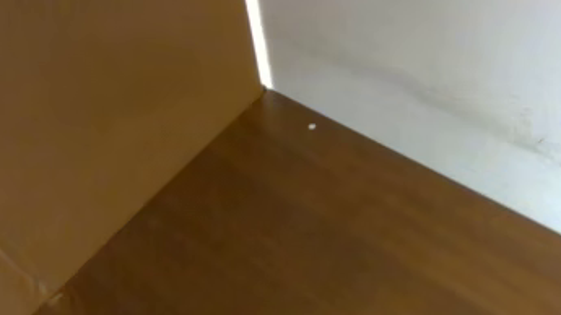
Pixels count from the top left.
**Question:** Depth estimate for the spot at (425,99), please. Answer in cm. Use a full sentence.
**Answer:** Relative to the camera, the spot at (425,99) sits at a depth of 64.7cm.

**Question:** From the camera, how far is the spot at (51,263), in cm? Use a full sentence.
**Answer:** The spot at (51,263) sits 65.4cm from the camera.

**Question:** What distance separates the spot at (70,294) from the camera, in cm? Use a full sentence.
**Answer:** The depth of the spot at (70,294) is 66.4cm.

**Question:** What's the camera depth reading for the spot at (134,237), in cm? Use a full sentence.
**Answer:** From the lens, the spot at (134,237) is about 70.6cm away.

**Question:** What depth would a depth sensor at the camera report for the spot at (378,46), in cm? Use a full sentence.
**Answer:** The spot at (378,46) lies at roughly 64.0cm from the camera.

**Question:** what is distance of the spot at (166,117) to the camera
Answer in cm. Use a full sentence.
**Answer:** In this image, the depth of the spot at (166,117) is roughly 71.0cm.

